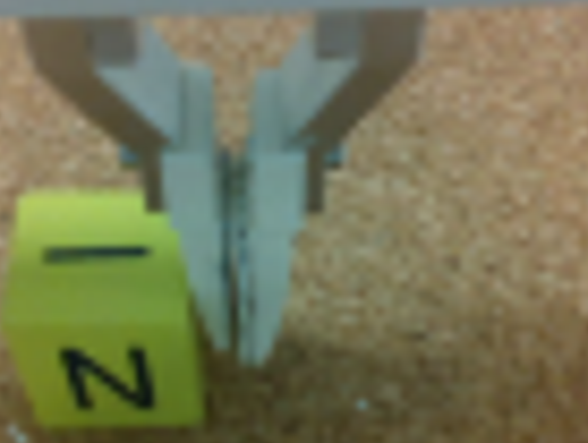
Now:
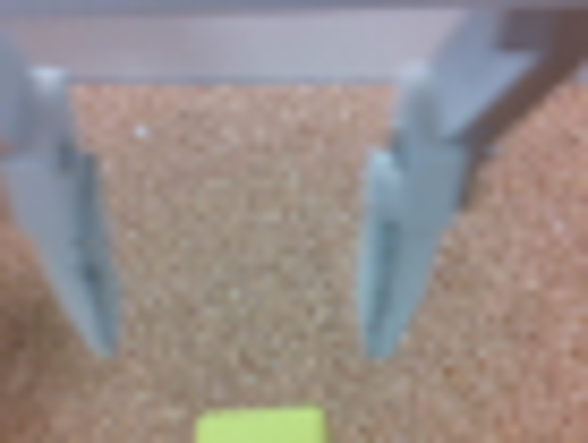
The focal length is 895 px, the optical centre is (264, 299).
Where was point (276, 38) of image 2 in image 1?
out of view
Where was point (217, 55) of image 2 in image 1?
out of view
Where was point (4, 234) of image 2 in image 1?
out of view
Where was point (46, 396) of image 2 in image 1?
out of view
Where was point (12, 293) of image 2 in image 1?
out of view
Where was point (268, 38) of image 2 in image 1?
out of view
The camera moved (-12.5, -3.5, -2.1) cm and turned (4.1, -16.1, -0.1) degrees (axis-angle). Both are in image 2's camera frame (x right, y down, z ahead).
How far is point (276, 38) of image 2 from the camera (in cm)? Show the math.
Same point in image 1: out of view, so can't triangulate
Depth ≈ 40.4 cm
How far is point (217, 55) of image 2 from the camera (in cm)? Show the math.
Same point in image 1: out of view, so can't triangulate
Depth ≈ 41.5 cm
